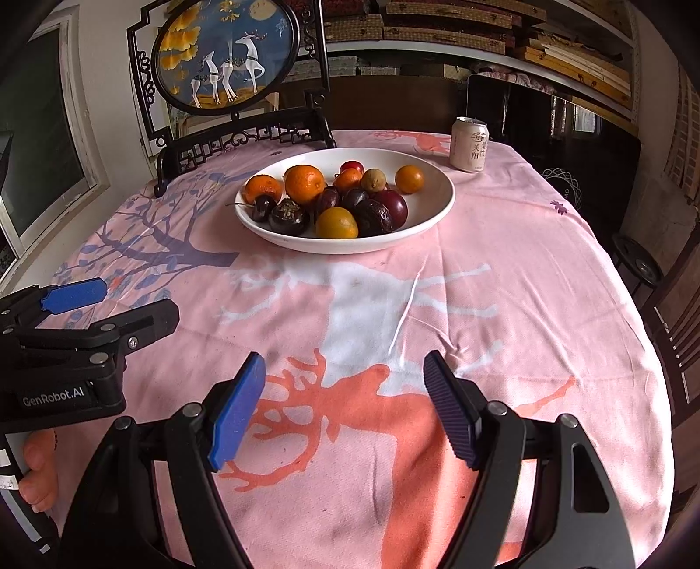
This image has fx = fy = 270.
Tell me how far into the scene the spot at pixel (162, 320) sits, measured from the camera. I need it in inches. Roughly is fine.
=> 4
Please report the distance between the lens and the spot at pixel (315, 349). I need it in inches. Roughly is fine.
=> 7
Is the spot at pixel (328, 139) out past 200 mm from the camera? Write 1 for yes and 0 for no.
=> 1
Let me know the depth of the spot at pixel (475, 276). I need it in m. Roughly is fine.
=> 0.22
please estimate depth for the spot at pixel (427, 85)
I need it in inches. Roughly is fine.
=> 34
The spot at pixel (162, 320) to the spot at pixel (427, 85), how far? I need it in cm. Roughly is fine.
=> 121
